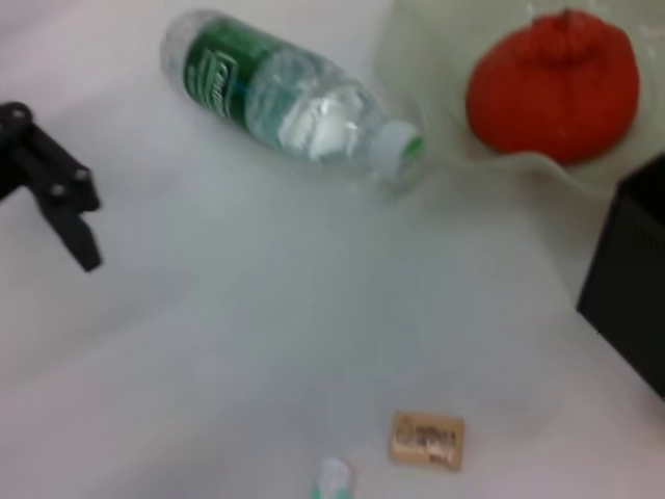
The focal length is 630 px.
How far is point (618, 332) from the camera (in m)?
0.285
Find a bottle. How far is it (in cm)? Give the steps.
Position in the image: (298, 104)
Edges: (270, 144), (311, 53)
Apparent size = √((311 - 270)² + (144 - 53)²) = 100 px
Real size ≈ 5.8 cm
Distance from the camera = focal length × real size / apparent size = 630 × 5.8 / 100 = 36.5 cm
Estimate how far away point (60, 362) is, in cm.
35.3
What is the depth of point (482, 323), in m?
0.319
